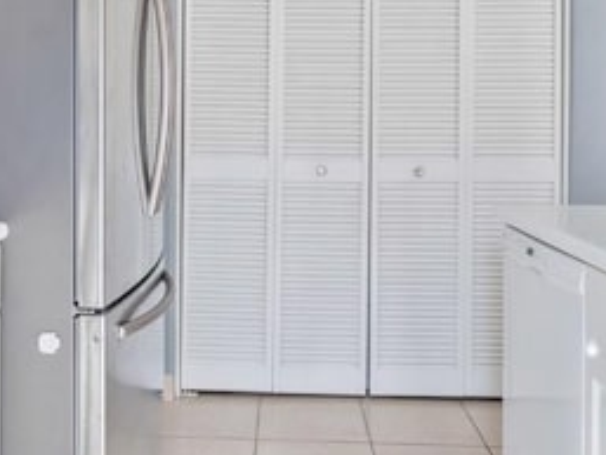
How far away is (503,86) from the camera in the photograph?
3023 millimetres

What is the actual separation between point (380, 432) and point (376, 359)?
35 centimetres

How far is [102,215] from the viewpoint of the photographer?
168cm

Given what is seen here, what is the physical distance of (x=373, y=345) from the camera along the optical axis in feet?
10.4

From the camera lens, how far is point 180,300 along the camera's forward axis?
3.12 metres

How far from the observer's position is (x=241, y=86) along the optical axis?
2994mm

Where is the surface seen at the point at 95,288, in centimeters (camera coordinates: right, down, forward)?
(-47, 13, 168)

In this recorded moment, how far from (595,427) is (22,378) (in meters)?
1.21

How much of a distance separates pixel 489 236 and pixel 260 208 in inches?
37.0

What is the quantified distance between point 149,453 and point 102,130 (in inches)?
39.8

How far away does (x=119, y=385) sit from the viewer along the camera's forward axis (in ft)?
6.05

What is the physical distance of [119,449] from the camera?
6.08 ft

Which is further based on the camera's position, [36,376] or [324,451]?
[324,451]

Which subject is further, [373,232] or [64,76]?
[373,232]

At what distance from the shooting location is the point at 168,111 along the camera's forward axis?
206 centimetres

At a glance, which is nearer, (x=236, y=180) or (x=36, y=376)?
(x=36, y=376)

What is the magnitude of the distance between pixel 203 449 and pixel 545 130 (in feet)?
5.92

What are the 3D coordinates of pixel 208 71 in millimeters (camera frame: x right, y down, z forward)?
(-395, -648, 2981)

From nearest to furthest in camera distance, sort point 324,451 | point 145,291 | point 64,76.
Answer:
point 64,76 < point 145,291 < point 324,451

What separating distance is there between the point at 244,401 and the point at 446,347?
2.80 feet

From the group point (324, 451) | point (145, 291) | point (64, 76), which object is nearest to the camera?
point (64, 76)

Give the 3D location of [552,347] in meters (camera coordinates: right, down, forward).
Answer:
(0.56, 0.26, 1.76)

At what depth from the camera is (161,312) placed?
81.0 inches
